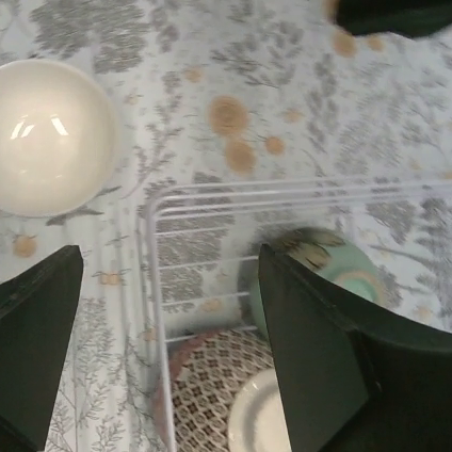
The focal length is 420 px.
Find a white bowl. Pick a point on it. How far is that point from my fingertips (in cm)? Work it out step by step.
Where the fingertips would meet: at (169, 254), depth: about 14.9 cm
White bowl: at (36, 134), depth: about 34.7 cm
Forward = object depth - fingertip depth = 34.7 - 14.9 = 19.8 cm
Right of the fingertips: about -11.2 cm
Down from the fingertips: about -7.4 cm
Total distance = sqrt(forward^2 + right^2 + down^2) = sqrt(19.8^2 + (-11.2)^2 + (-7.4)^2) = 23.9 cm
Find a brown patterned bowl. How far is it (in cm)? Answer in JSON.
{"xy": [211, 366], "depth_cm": 30.7}
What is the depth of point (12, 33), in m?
0.372
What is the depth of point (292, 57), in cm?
43.0
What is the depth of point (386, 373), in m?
0.061
